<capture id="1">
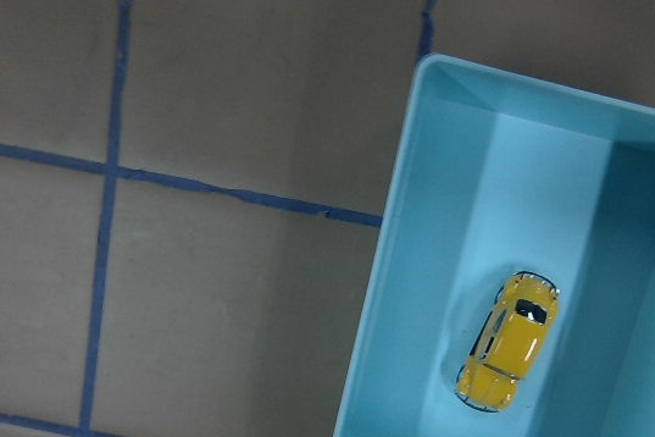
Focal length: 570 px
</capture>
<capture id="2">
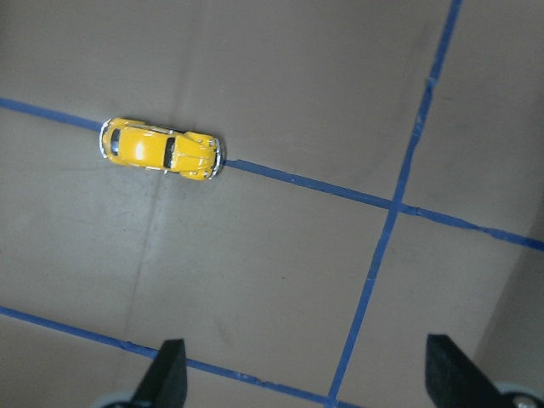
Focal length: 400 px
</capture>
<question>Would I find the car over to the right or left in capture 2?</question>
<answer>Left</answer>
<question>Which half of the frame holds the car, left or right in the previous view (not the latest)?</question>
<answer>Right</answer>
